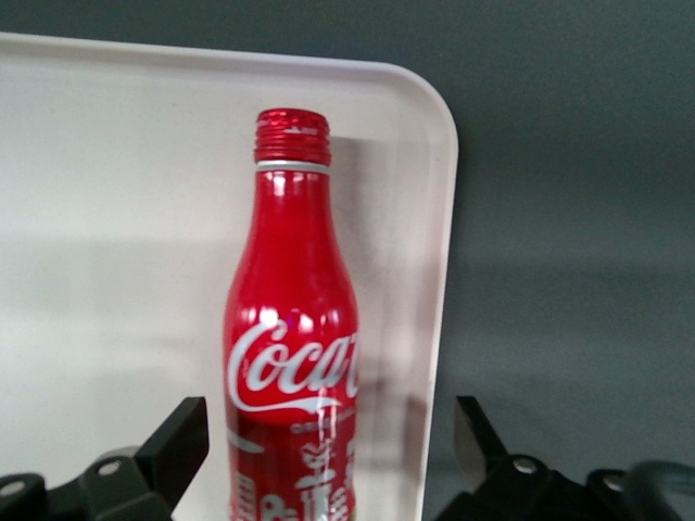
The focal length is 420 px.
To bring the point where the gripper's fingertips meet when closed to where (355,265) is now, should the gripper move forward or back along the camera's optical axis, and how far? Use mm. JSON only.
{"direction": "forward", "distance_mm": 38}

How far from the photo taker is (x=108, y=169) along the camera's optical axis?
18.7cm

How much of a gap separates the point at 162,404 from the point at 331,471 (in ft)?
0.32

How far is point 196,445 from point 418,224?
0.13m

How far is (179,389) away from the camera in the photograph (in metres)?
0.20

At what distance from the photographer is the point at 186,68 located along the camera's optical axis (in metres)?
0.18

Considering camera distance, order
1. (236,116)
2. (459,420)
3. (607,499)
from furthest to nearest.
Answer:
(236,116), (459,420), (607,499)

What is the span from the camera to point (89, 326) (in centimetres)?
19.3

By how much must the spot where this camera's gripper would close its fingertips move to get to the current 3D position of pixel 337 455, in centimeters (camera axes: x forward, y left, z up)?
(-1.0, -0.4, -1.4)

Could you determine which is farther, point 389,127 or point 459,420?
point 389,127

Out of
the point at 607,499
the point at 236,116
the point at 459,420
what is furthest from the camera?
the point at 236,116

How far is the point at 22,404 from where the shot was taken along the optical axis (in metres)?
0.20

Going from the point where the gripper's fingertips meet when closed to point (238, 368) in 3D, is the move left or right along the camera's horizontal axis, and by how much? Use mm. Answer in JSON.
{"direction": "left", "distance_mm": 28}

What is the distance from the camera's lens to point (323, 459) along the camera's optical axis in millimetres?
142

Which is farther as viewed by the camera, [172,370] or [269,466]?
[172,370]

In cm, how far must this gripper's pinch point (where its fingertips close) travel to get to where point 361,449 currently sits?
6.0

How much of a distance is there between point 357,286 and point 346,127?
7.2cm

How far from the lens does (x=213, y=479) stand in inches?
7.83

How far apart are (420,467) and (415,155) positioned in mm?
146

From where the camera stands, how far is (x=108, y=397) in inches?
7.71

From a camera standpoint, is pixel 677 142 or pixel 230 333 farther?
pixel 677 142

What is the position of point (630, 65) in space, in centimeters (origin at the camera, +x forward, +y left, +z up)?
(18.8, -12.6, 8.9)

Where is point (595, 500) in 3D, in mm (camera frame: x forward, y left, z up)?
(86, -51, -50)

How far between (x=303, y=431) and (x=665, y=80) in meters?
0.22

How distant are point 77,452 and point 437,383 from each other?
0.17 m

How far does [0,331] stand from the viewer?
192 mm

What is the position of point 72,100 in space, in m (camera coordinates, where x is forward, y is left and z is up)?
(0.184, 0.124, 0.071)
